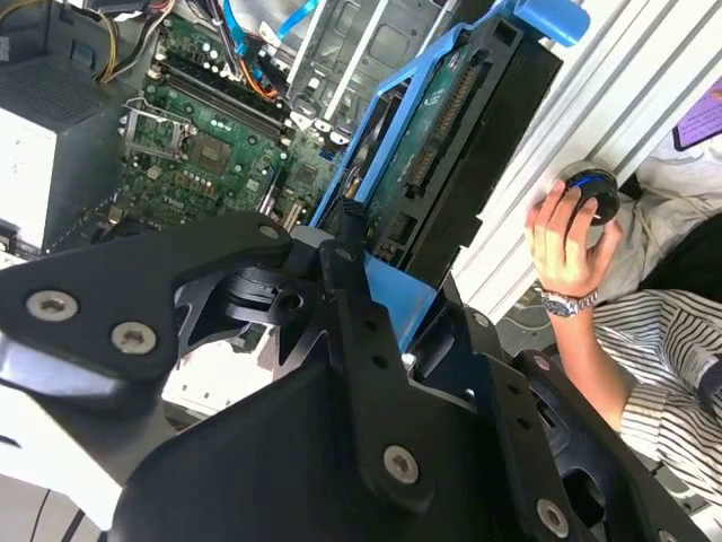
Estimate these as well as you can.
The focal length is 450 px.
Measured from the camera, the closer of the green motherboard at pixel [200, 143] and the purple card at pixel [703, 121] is the green motherboard.
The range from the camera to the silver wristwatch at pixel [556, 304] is 59 centimeters.
